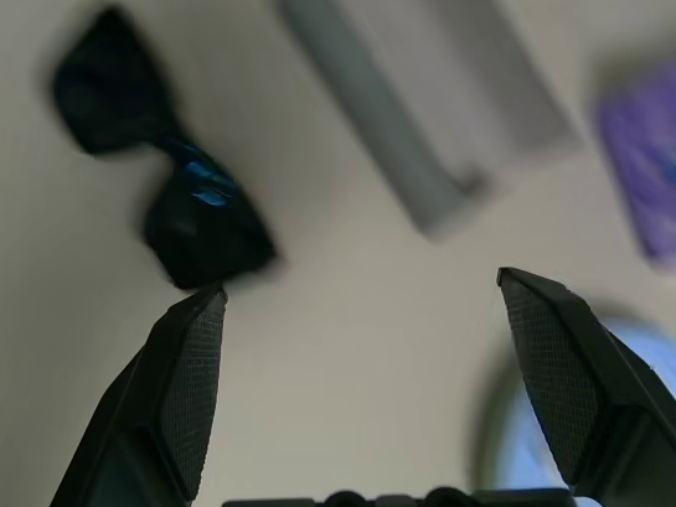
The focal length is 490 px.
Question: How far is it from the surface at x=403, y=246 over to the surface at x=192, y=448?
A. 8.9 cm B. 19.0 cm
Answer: B.

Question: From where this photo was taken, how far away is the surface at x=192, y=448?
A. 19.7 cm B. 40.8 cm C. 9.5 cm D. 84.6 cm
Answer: C.

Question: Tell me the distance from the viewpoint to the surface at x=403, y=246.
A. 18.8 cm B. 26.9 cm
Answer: B.

